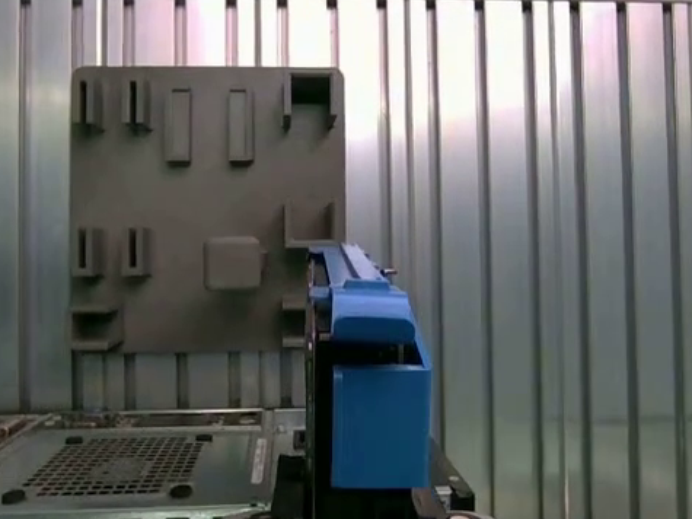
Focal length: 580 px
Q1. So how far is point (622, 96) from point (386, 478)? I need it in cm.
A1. 45.7 centimetres

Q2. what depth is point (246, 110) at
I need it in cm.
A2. 42.7 centimetres

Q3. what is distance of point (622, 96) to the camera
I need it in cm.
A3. 47.5 centimetres

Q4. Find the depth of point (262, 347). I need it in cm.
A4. 44.0 centimetres

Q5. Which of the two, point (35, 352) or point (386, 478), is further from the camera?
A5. Point (35, 352)

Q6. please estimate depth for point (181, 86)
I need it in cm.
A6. 41.9 centimetres

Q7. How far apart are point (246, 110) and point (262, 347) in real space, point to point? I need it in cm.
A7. 18.0 centimetres

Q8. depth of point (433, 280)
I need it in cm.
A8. 45.9 centimetres

